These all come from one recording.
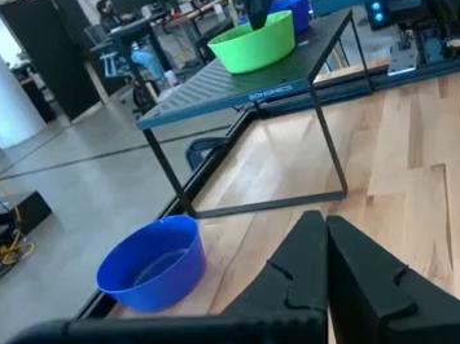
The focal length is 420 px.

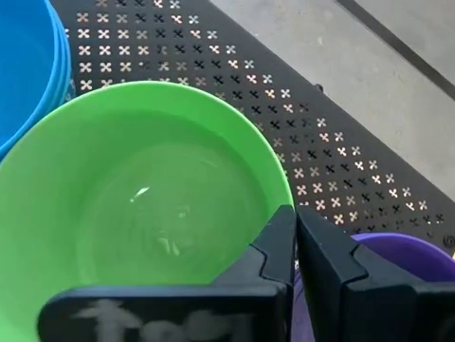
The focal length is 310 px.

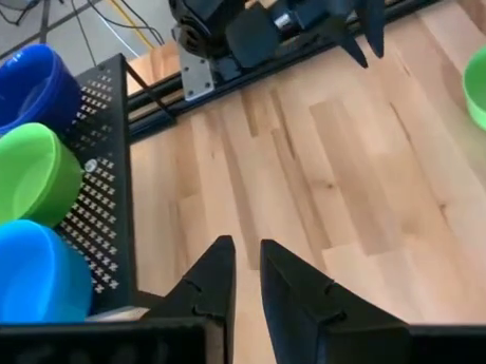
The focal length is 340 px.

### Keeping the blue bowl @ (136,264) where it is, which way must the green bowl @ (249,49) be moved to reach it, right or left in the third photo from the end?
left

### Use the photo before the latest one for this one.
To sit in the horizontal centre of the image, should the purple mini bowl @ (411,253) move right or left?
left

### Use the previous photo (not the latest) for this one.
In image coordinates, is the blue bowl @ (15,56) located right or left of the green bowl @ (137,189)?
left

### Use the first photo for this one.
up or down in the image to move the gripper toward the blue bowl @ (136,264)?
down

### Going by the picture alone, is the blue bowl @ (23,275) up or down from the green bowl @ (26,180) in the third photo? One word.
down

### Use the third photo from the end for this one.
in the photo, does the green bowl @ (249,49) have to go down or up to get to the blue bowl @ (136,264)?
down

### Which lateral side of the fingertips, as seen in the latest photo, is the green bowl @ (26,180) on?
left

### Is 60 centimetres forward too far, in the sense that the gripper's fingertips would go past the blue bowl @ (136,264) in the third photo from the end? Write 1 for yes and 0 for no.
1

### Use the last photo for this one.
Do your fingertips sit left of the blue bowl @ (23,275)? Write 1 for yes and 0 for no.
0

